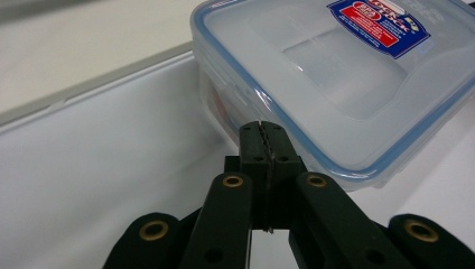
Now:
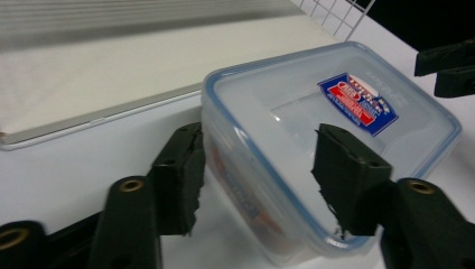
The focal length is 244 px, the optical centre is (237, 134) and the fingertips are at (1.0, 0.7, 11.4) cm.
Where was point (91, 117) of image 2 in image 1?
[49, 101]
